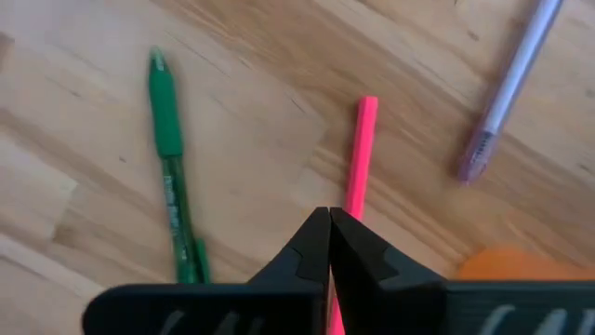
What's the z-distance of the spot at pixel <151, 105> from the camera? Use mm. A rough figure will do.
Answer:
Roughly 134mm.
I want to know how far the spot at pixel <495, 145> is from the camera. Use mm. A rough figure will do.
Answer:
The camera is 133mm from the spot at pixel <495, 145>.
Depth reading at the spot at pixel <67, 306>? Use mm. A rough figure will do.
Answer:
The camera is 152mm from the spot at pixel <67, 306>.
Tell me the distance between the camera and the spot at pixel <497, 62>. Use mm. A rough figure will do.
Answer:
The camera is 127mm from the spot at pixel <497, 62>.
